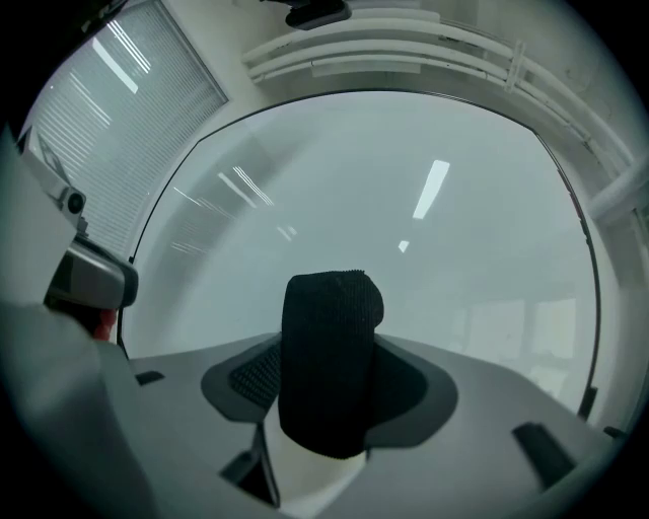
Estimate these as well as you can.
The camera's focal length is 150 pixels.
I'd like the distance from the camera to point (206, 235). Tell me briefly.

The distance between the lens and point (206, 235) is 22.8 cm.

